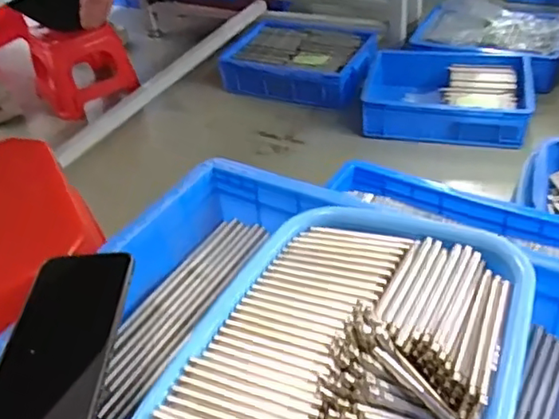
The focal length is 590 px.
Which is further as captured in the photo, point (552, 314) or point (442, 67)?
point (442, 67)

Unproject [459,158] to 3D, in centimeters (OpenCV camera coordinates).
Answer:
(55.3, -15.8, 182.0)

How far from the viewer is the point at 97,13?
1.662 meters

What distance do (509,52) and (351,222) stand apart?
127.1cm

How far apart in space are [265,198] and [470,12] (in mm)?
1373

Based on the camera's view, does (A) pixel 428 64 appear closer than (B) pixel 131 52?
Yes

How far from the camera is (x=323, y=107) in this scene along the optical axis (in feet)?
5.586

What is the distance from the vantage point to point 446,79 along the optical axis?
5.239 feet

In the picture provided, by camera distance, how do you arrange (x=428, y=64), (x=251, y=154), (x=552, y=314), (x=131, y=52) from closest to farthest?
(x=552, y=314) < (x=251, y=154) < (x=428, y=64) < (x=131, y=52)

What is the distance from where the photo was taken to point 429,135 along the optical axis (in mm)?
1415

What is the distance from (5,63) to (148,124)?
681mm

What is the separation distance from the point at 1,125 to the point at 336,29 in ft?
3.353

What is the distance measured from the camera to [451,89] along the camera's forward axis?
1.510m

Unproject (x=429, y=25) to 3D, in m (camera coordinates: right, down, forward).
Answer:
(0.441, -0.541, 1.746)

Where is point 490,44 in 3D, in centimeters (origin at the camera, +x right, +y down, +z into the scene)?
(57.4, -45.0, 161.2)

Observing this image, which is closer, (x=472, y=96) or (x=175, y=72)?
(x=472, y=96)

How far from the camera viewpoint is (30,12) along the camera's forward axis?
1707mm

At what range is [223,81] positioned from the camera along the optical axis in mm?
1755

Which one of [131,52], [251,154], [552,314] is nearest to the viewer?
[552,314]

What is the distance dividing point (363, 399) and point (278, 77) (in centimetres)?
141.8

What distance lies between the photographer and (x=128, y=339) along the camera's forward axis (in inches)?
19.97

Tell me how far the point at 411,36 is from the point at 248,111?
1.759ft

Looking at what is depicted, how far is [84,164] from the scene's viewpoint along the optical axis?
4.807ft
